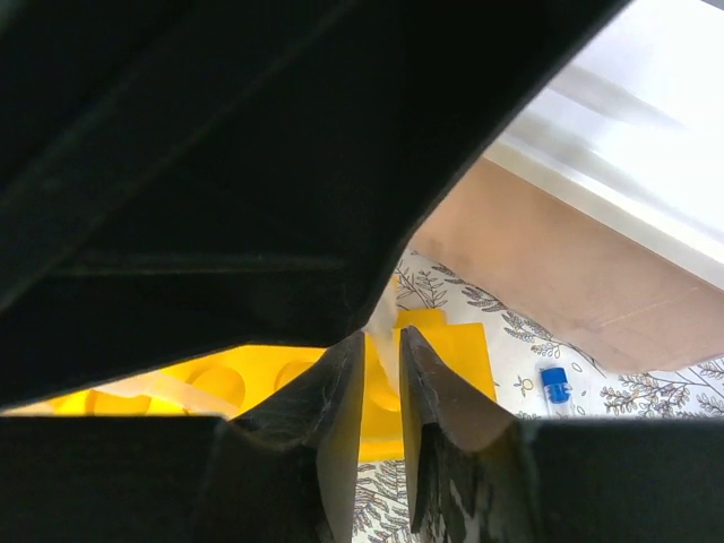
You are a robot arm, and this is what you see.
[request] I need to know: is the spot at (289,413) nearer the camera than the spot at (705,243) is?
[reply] Yes
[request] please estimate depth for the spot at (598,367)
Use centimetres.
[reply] 26.7cm
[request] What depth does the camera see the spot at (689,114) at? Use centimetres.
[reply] 14.3cm
